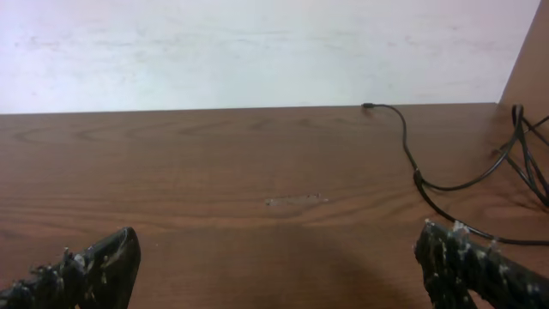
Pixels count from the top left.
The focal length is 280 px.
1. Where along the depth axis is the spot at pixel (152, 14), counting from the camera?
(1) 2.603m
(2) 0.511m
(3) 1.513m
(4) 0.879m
2
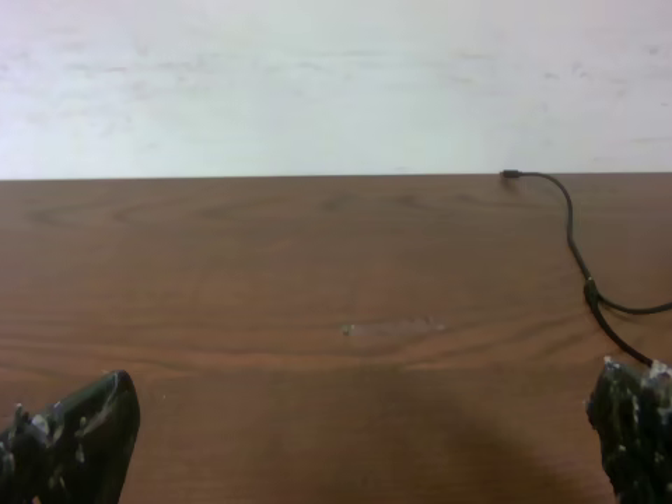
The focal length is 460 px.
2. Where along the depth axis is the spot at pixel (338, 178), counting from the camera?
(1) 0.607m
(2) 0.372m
1
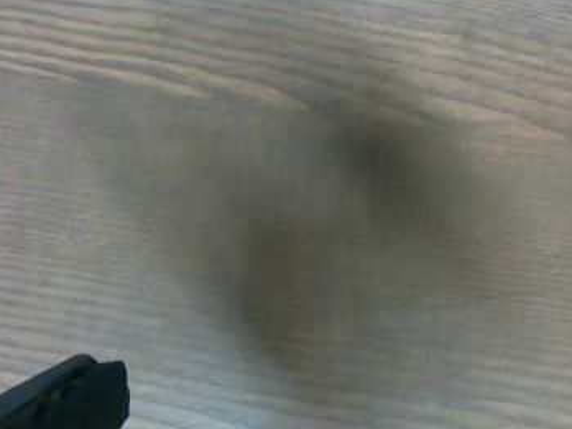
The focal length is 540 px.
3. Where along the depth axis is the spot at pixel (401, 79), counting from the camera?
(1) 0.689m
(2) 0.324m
2
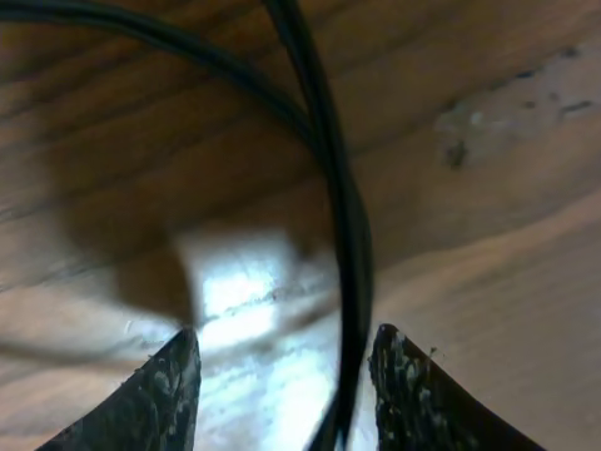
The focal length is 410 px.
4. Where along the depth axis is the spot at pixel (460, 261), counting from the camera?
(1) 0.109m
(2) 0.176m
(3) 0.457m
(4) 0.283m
1
